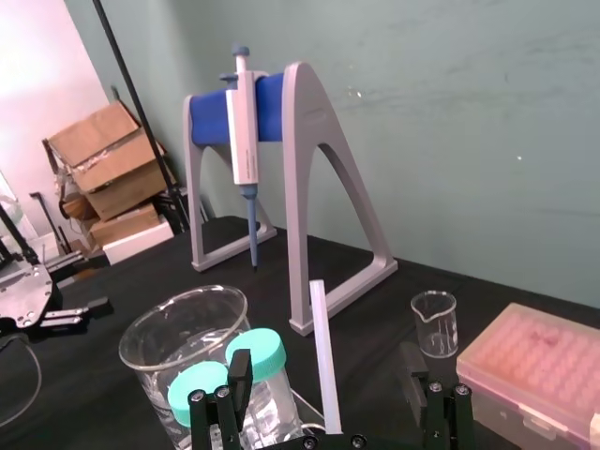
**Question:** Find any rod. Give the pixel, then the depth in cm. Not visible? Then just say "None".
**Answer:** (x=322, y=355), 16.8 centimetres

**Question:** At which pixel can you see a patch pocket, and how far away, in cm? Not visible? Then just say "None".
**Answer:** None

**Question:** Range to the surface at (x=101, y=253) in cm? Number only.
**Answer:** 42.8

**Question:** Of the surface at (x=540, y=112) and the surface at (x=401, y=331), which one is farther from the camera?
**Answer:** surface at (x=540, y=112)

